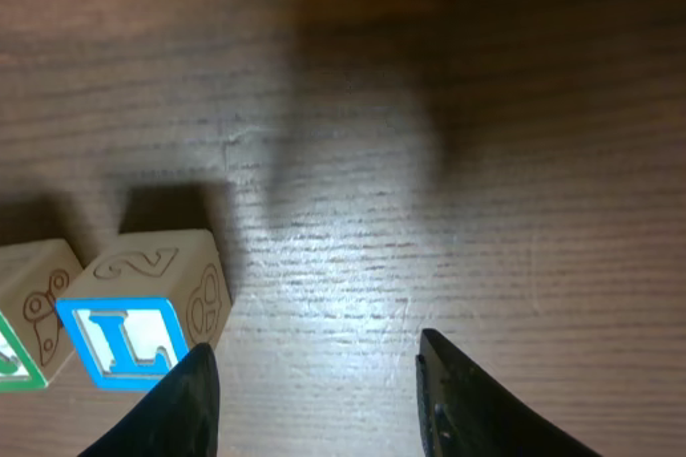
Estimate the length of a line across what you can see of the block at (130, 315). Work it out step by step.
Actual size ≈ 4.1 cm
Endpoints: (78, 351), (217, 256)
Apparent size = √((217 - 78)² + (351 - 256)²) = 168 px
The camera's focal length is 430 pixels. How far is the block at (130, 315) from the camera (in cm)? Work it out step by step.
Depth = focal length × actual size / apparent size = 430 × 4.1 / 168 = 10.5 cm
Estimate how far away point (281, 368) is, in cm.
14.4
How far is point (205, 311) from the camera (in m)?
0.113
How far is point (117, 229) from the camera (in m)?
0.125
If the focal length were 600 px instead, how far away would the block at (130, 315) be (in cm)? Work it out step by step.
Depth = focal length × actual size / apparent size = 600 × 4.1 / 168 = 14.6 cm
